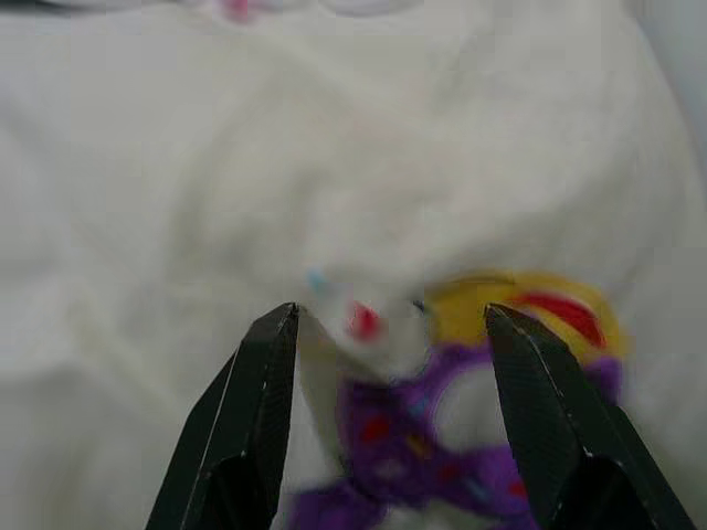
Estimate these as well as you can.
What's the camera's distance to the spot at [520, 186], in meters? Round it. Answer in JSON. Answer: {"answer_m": 0.13}
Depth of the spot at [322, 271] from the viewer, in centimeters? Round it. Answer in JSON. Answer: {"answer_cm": 11}
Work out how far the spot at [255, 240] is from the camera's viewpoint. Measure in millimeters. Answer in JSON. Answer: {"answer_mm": 113}
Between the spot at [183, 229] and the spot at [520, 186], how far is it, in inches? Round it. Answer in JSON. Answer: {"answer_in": 4}
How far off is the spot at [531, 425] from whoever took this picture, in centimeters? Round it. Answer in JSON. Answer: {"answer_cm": 9}
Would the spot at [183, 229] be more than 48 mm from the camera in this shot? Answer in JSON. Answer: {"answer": true}
